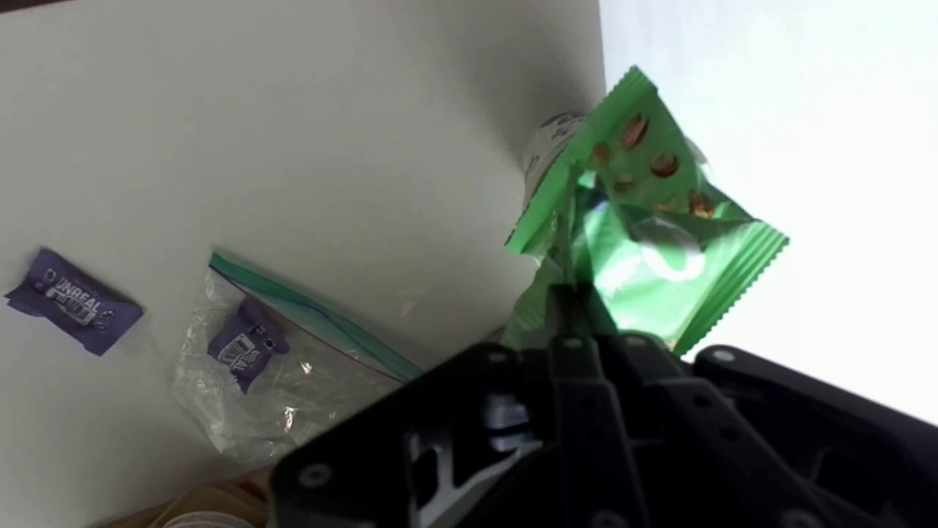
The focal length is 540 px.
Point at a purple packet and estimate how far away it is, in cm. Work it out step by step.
Location: (60, 295)
Edges: (59, 328), (91, 277)
Span in the image = sqrt((91 - 59)^2 + (328 - 277)^2) = 60 px
True span: about 3.9 cm
Depth = focal length * true span / span in the image = 540 * 3.9 / 60 = 35.1 cm
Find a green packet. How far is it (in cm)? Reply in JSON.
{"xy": [633, 228], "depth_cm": 15.9}
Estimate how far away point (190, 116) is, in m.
0.336
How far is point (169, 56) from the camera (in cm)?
32.1
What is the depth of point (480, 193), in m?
0.365
